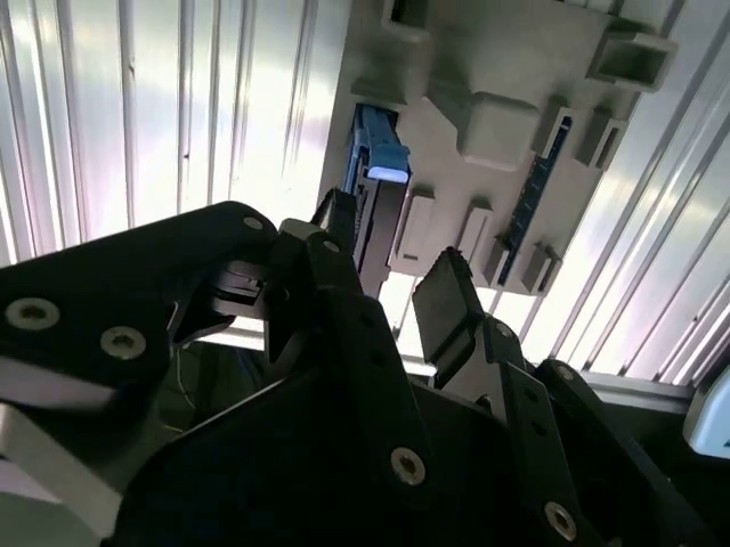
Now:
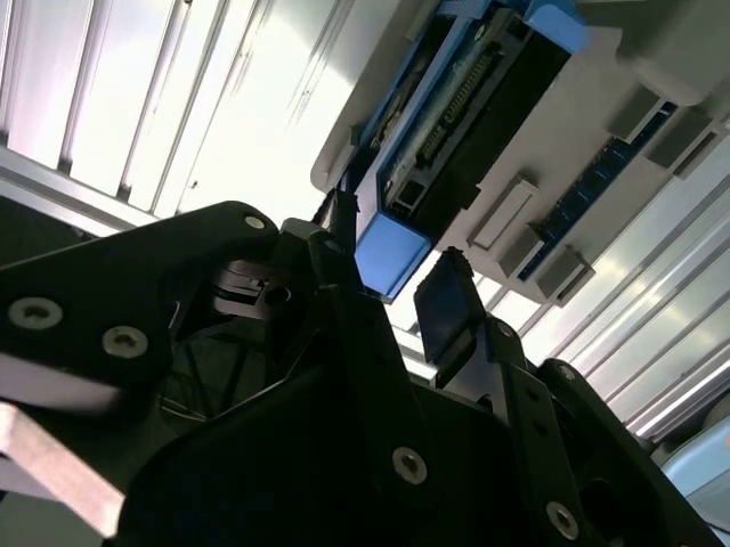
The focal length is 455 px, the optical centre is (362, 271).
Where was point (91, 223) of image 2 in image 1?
hidden
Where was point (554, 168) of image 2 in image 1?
[499, 188]
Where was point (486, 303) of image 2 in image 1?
[484, 304]
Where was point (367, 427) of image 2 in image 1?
on the gripper
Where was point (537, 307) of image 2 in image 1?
[533, 299]
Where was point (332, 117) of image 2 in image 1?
[313, 204]
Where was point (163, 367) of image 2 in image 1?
on the gripper
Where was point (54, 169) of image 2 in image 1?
hidden
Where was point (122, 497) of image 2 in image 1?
on the gripper
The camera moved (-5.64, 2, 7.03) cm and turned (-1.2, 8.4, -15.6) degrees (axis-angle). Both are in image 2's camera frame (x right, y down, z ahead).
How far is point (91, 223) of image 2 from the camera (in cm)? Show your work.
In image 1: hidden, so can't triangulate
Estimated depth ≈ 32.0 cm
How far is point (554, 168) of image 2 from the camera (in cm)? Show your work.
In image 1: (499, 188)
Lens distortion: small
With the camera's turn undone = (499, 188) rotated by (1.2, -8.4, 15.6) degrees = (448, 211)
Shift in x = 448 - 554 = -106 px
Pixels from centre = 448 - 362 = 86 px
Depth = (focal length * move right - pixels from centre * move ahead) / shift = (455 * (-5.64) - 86 * 7.03) / (-106) = (-2566.2 - 604.58) / (-106) = -3170.78 / (-106) = 29.9 cm
